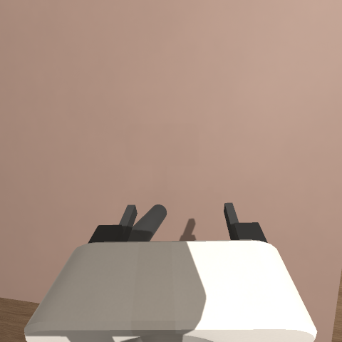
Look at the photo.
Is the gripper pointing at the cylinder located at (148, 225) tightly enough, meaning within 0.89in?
no

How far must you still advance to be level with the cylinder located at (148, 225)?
0.3in

